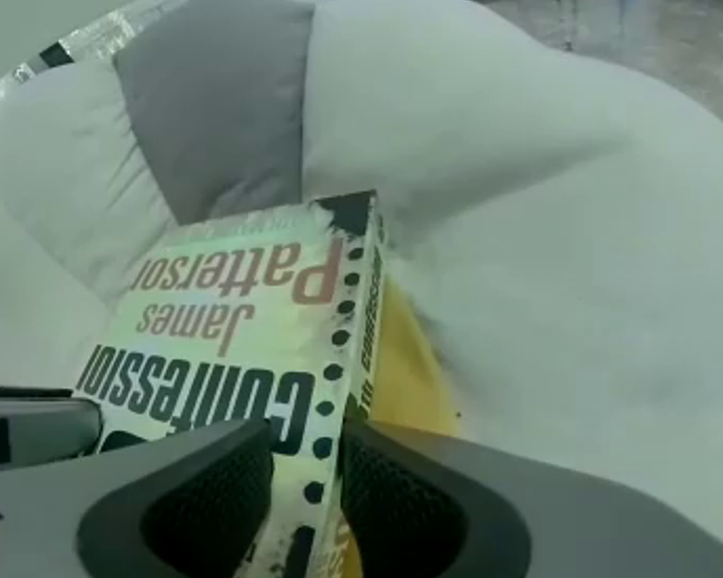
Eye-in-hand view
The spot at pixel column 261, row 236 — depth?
about 13.9cm
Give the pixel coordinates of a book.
column 225, row 310
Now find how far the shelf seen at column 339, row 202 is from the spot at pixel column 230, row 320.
shelf not found
